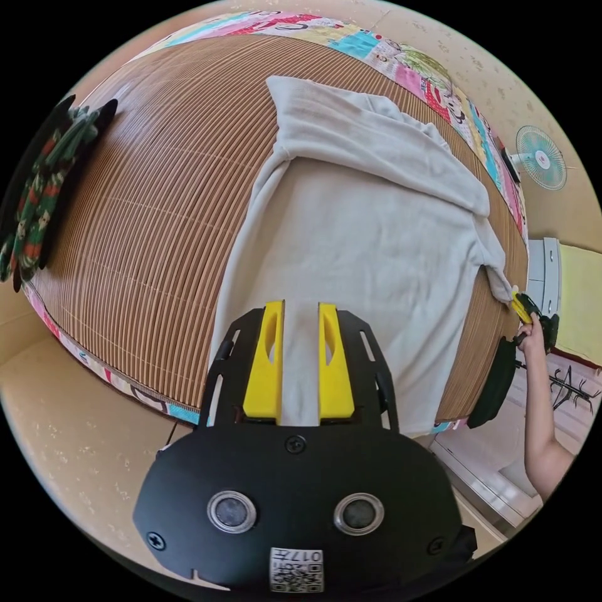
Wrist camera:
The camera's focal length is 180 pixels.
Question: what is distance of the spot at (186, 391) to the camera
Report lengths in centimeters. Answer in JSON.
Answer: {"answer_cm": 19.8}

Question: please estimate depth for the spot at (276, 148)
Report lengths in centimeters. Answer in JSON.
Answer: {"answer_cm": 15.7}

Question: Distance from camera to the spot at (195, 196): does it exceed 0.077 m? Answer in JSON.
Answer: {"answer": true}

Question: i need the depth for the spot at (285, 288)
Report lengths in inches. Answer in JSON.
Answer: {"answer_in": 8.3}

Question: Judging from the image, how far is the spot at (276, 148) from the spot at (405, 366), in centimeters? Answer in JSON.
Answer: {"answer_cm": 37.8}

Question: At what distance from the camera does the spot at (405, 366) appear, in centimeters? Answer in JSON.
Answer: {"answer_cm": 27.3}

